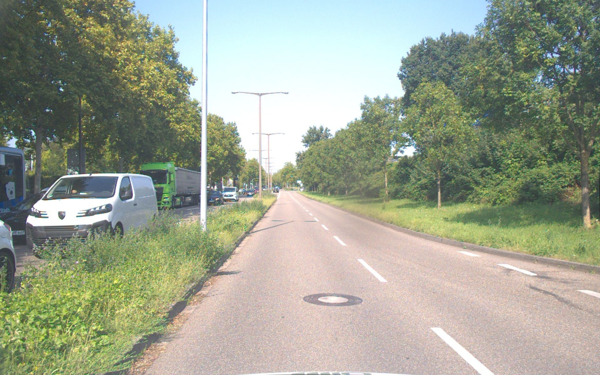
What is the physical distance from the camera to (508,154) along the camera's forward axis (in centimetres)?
2881

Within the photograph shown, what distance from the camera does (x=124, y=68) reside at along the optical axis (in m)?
26.5

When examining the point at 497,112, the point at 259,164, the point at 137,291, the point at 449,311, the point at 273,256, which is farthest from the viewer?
the point at 259,164

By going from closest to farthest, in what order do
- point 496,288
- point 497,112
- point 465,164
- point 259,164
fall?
point 496,288 → point 497,112 → point 465,164 → point 259,164

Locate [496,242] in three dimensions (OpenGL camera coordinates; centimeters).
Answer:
(541, -156, -1427)

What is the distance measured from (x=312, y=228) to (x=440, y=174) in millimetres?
18071

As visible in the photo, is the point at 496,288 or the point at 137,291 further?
the point at 496,288

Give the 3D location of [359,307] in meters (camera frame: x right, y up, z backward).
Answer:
(0.76, -1.63, -7.05)

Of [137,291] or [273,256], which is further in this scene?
[273,256]

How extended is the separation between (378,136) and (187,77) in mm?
17887

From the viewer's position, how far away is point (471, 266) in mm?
11365

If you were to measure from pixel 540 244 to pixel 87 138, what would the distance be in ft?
121

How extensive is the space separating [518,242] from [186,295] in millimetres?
10158

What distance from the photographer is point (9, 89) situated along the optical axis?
23.9 m

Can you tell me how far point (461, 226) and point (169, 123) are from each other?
3089cm

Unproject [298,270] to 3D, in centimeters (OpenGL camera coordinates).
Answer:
(-13, -165, -1020)

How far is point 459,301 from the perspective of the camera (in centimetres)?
760

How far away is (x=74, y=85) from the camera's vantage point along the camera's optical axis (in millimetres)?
29182

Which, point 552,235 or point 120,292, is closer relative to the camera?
point 120,292

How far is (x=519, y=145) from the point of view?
2880cm

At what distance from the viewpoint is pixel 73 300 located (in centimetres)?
476

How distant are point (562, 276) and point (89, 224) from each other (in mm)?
9886

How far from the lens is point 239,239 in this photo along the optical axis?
14.5 metres
